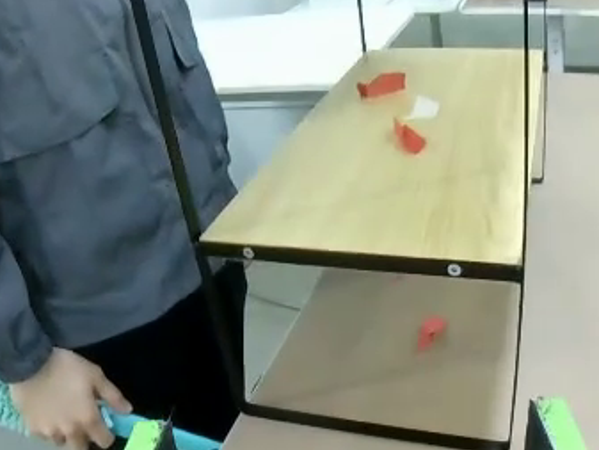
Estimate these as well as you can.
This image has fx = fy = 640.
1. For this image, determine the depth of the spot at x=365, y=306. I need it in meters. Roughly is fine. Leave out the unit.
0.58
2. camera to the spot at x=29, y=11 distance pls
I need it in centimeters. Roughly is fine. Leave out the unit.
51
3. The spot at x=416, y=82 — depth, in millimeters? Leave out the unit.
588
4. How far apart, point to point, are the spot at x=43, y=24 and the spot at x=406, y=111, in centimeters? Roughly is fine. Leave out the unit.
33
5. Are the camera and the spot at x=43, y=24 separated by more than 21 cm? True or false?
True.
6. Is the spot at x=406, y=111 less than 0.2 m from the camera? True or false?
False.
